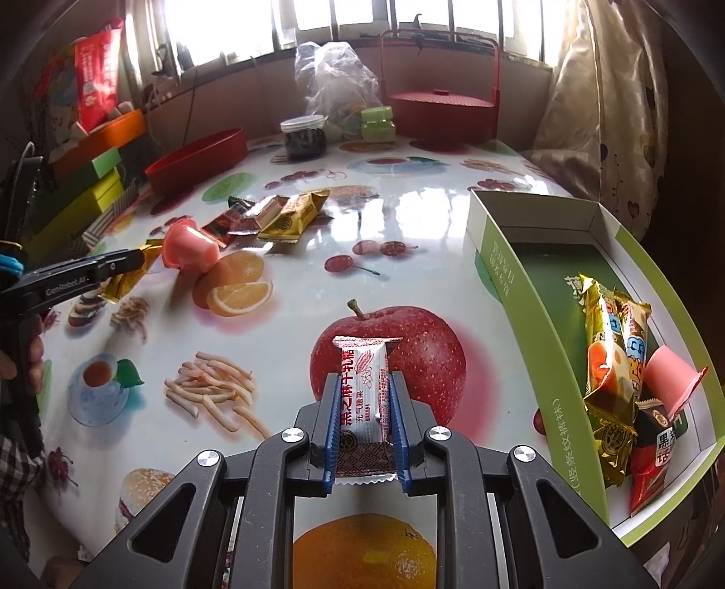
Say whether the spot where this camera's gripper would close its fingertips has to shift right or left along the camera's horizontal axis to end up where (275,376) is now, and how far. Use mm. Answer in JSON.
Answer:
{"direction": "left", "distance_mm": 48}

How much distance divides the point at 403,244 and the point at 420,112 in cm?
33.6

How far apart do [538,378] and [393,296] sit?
0.326ft

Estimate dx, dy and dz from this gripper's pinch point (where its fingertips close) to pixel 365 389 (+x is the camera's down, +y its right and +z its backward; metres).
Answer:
(-0.003, 0.001, 0.019)

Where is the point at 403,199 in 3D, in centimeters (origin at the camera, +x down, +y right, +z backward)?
(-10.7, 4.1, -25.6)

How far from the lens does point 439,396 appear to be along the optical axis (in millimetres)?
128

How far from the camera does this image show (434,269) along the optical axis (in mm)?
187

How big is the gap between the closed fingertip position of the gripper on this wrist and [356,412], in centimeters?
2.6

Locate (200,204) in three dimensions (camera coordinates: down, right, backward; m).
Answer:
(-0.141, -0.219, -0.316)

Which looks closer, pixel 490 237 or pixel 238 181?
pixel 490 237

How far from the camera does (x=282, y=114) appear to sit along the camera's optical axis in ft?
1.756

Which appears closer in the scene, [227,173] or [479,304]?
[479,304]

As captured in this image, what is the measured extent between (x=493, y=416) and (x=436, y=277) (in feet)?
0.322

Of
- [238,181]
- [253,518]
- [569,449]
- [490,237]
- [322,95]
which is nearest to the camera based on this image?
[253,518]

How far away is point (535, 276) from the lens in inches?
6.78

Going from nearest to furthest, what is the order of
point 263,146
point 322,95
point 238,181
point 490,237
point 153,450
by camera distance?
point 153,450 → point 490,237 → point 238,181 → point 322,95 → point 263,146

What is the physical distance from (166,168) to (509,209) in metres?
0.493

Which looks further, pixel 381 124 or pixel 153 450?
pixel 381 124

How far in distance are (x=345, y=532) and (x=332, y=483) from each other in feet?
0.162

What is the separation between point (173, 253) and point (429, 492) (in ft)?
0.780

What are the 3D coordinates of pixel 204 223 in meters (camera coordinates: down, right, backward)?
(-0.099, -0.182, -0.276)

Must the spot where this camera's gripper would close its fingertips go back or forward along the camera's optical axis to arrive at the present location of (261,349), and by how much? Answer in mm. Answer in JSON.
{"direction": "forward", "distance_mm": 27}

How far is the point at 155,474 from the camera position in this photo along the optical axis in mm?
103

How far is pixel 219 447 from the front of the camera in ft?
0.385

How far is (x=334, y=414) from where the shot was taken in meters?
0.092

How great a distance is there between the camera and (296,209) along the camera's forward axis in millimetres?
223

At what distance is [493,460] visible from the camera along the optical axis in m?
0.068
